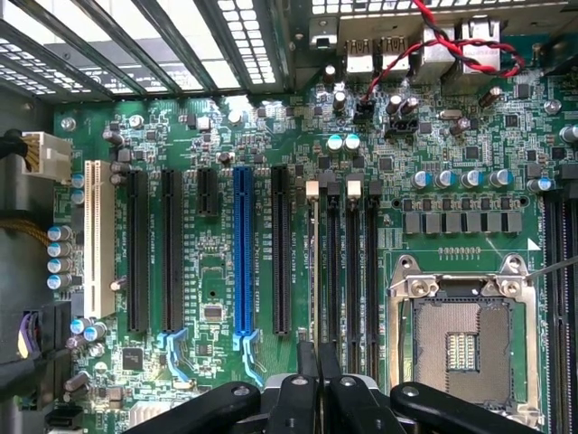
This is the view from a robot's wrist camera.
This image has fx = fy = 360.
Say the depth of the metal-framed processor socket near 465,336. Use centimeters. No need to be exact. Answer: 19 centimeters.
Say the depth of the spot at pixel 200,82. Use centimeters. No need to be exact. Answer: 19 centimeters.
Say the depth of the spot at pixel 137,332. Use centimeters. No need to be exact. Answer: 20 centimeters.
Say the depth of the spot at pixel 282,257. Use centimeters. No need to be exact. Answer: 19 centimeters.
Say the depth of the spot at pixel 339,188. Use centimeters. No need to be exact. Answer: 18 centimeters.
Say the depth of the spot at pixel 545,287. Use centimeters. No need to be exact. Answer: 19 centimeters.
